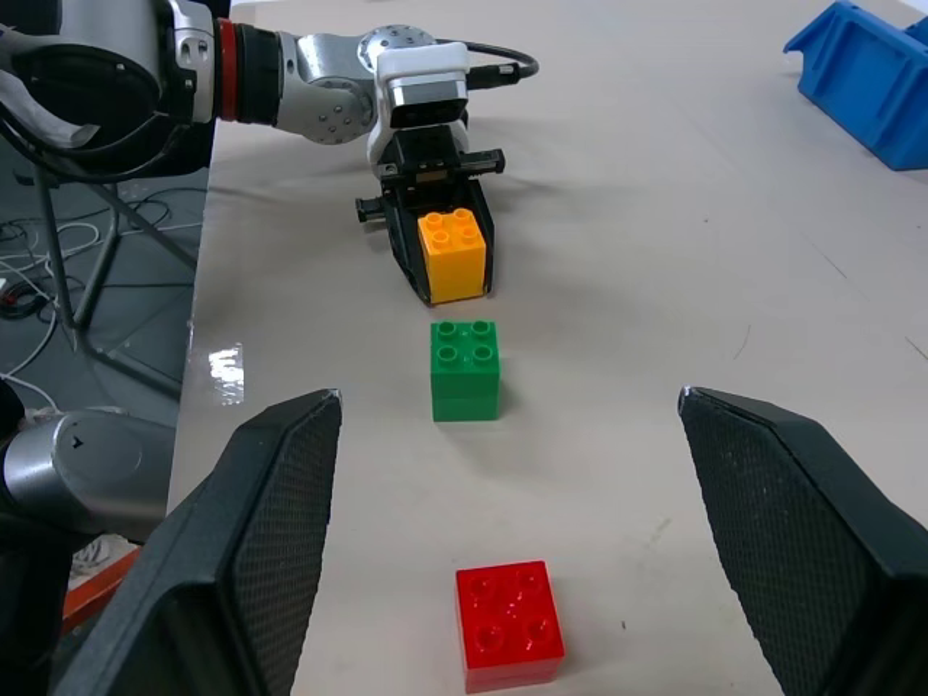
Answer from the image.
Input: Trimming the image upward from its lower edge, which of the red studded cube seen at x=508, y=615 or the yellow cube seen at x=453, y=238 is the last to be trimmed off?
Output: the yellow cube
Input: To get the yellow cube seen at x=453, y=238 sharp after focusing on the red studded cube seen at x=508, y=615, would the focus have to move closer in?
Output: no
